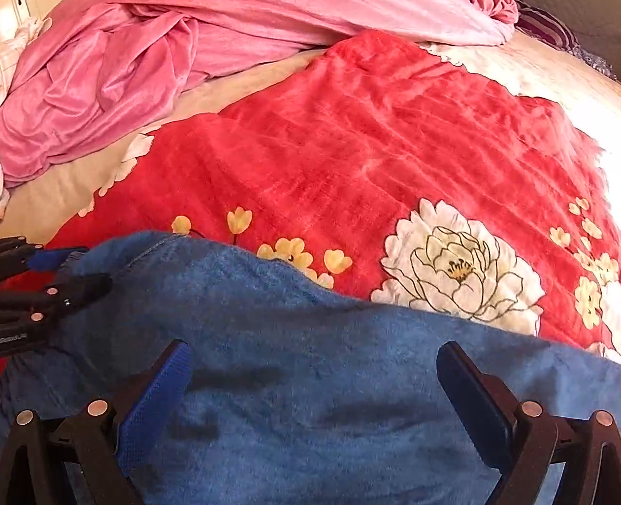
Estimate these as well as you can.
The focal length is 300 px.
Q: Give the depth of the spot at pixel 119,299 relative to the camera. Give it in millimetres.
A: 140
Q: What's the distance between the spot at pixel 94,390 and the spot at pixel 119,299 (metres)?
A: 0.055
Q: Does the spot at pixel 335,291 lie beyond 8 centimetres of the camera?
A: yes
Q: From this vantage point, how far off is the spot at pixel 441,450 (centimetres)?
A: 10.7
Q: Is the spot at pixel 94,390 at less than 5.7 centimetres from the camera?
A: no
